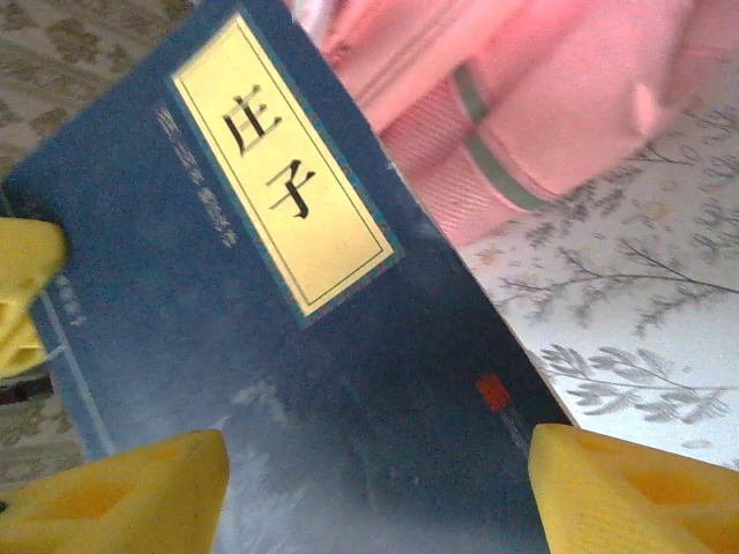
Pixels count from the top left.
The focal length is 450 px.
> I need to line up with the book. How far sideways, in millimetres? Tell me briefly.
33 millimetres left or so.
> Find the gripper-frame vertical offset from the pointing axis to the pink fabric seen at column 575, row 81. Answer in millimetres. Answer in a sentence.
The up/down move of the end effector in its own frame that lines it up with the pink fabric seen at column 575, row 81 is 67 millimetres up.
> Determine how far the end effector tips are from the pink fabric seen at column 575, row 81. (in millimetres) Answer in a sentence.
It's 159 millimetres.
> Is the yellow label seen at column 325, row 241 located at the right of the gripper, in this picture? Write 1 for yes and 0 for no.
0
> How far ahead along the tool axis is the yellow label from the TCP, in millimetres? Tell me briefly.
About 45 millimetres along the axis.
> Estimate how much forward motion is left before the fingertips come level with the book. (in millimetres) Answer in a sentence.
I'd say 45 millimetres.
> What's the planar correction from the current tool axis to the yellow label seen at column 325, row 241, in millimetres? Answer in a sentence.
The gripper should go 14 millimetres left and 29 millimetres up.
